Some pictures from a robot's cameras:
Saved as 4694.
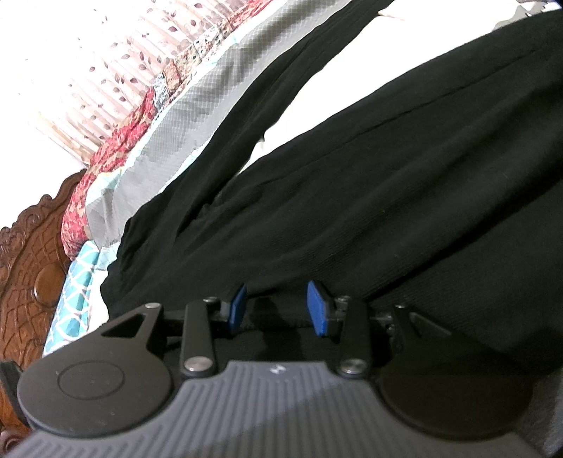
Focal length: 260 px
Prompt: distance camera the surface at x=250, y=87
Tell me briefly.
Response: Roughly 389 mm.

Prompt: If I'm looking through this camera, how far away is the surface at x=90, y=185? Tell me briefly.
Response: 933 mm, roughly.

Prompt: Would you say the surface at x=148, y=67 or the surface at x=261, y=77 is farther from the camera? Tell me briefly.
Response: the surface at x=148, y=67

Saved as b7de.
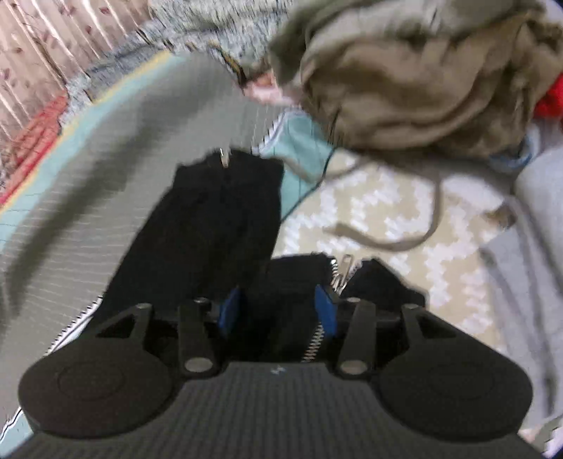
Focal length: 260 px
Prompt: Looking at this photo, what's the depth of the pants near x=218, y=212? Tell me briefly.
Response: Maybe 254 mm.

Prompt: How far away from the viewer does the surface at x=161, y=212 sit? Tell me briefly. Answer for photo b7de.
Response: The surface at x=161, y=212 sits about 271 mm away.

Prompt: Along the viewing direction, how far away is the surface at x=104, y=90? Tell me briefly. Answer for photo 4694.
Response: Its depth is about 1107 mm.

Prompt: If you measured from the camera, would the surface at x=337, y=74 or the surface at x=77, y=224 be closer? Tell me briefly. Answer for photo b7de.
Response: The surface at x=337, y=74, it seems.

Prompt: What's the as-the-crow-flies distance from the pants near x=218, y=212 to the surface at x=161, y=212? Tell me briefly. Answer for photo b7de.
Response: Approximately 72 mm.

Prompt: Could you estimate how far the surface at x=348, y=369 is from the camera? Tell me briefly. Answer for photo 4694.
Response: About 54 mm.

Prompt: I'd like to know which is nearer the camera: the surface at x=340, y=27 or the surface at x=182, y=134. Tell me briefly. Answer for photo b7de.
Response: The nearer one is the surface at x=340, y=27.

